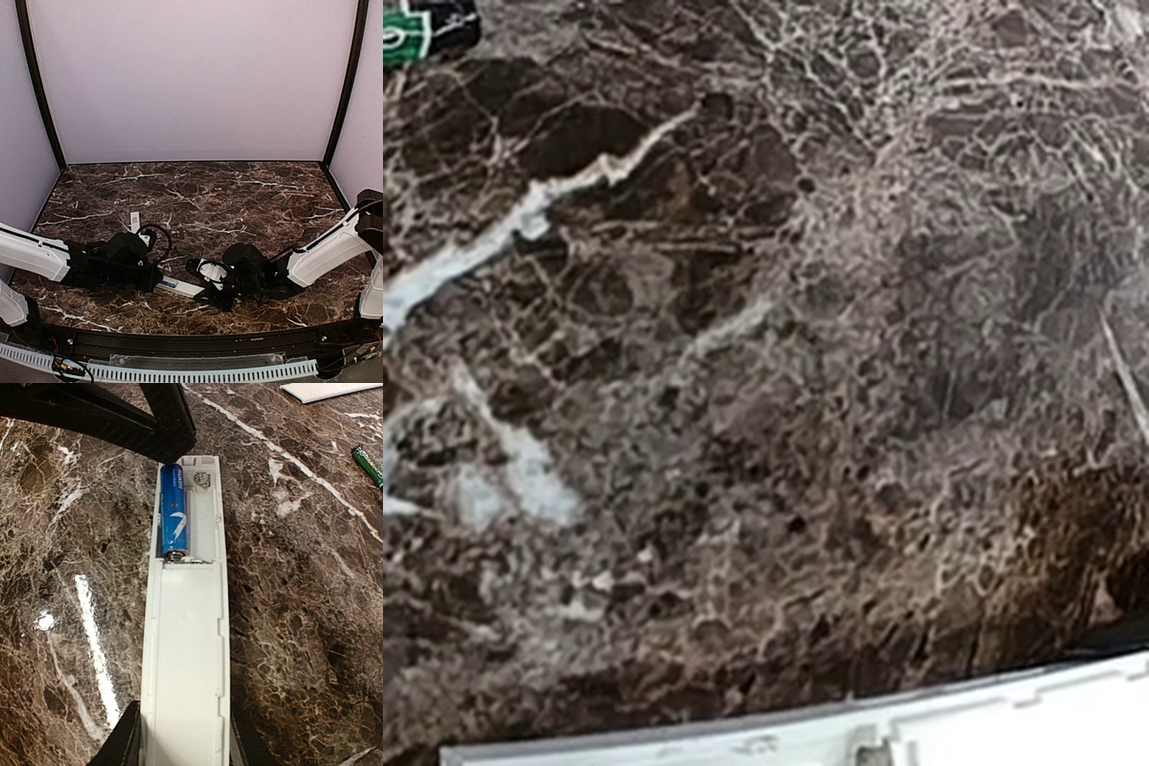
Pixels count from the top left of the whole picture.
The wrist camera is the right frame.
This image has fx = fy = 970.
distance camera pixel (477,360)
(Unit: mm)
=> 136 mm
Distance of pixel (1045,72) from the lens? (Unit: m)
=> 0.209 m
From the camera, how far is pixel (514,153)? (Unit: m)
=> 0.145 m
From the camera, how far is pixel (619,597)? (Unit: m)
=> 0.138 m
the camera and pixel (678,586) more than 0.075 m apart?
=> yes
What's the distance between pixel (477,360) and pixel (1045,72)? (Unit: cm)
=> 14.6 cm
